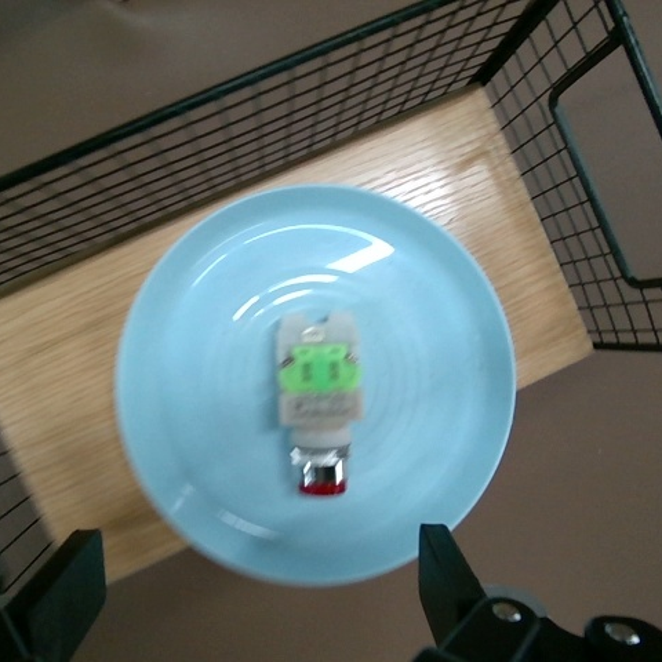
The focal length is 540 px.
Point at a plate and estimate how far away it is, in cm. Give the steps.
Location: (199, 400)
Endpoints: (315, 185), (315, 585)
Size in pixels = 585 - 185 = 400 px
Real size: about 18.5 cm
Distance = focal length * real size / size in pixels = 540 * 18.5 / 400 = 25.0 cm
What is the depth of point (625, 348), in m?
0.257
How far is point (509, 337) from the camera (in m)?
0.253
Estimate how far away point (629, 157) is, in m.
0.448
